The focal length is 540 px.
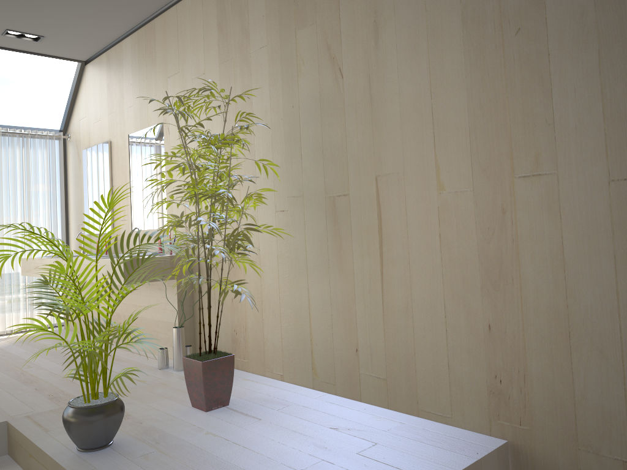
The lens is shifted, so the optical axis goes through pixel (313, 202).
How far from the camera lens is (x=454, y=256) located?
2424 millimetres

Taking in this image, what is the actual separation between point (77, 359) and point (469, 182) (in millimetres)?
3369

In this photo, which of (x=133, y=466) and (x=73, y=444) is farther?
(x=73, y=444)

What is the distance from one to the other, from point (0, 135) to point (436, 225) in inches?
190

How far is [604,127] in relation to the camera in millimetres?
1968

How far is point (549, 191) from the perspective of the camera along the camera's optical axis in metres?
2.11

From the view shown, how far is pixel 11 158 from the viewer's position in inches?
219

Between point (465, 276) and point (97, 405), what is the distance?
168 centimetres

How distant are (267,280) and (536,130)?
189cm

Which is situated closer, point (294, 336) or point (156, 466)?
point (156, 466)

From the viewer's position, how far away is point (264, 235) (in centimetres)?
343

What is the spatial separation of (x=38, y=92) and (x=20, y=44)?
36.4 ft

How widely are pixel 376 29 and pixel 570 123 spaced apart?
1.11 m

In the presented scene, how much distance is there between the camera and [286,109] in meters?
3.26

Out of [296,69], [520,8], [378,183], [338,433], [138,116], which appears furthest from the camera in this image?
[138,116]

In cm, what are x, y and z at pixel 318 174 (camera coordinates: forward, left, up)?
(306, -3, 16)

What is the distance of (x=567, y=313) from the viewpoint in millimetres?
2066

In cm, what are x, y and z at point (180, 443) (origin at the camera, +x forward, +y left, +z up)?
(239, 58, -106)

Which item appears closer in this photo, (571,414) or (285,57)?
(571,414)

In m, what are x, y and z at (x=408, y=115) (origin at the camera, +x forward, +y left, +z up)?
(2.61, -0.46, 0.42)

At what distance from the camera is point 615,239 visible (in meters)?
1.94

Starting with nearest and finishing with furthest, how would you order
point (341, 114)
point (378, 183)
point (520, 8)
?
point (520, 8), point (378, 183), point (341, 114)

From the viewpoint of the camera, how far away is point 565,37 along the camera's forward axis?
207cm
